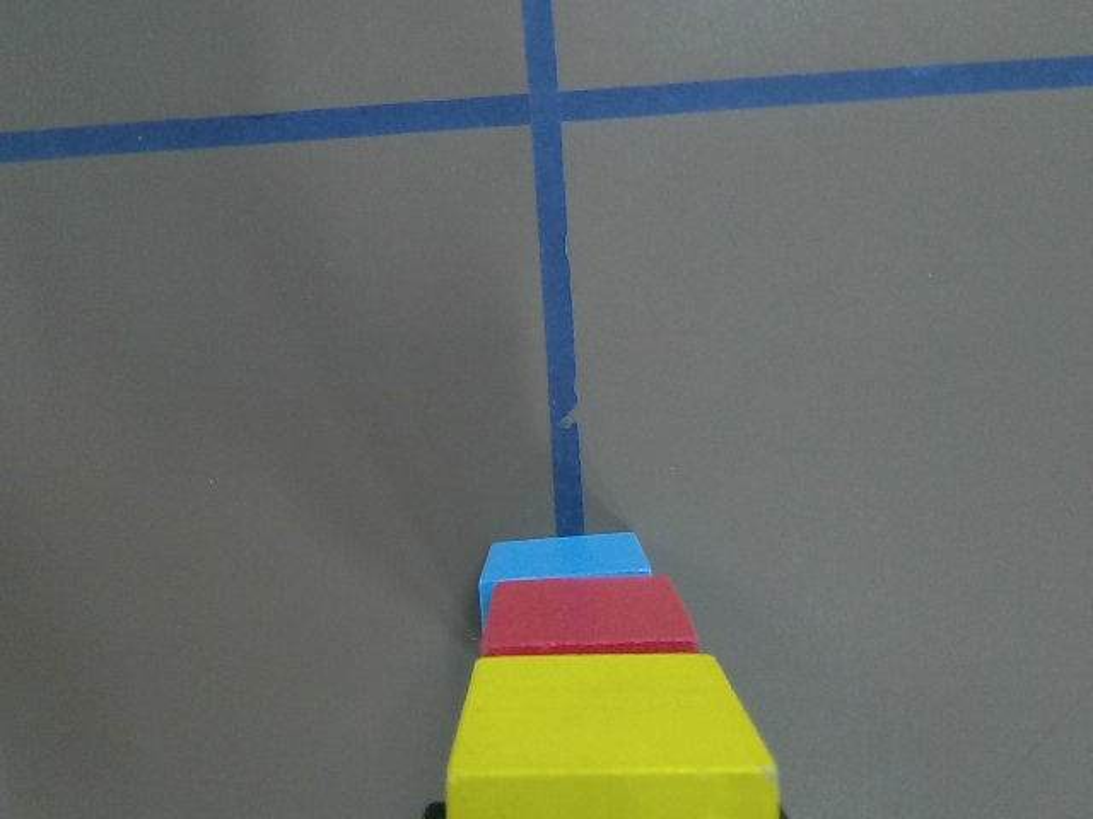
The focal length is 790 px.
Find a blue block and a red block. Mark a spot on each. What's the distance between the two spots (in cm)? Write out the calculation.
Blue block: at (586, 555), depth ≈ 24.8 cm
Red block: at (567, 615), depth ≈ 19.6 cm
Difference in the image plane ≈ 0.9 cm
Depth difference = 24.8 - 19.6 = 5.2 cm
Distance = sqrt(difference in the image plane^2 + depth difference^2) = sqrt(0.9^2 + 5.2^2) = 5.3 cm
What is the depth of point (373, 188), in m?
0.267
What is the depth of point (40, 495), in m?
0.277
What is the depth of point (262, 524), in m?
0.277
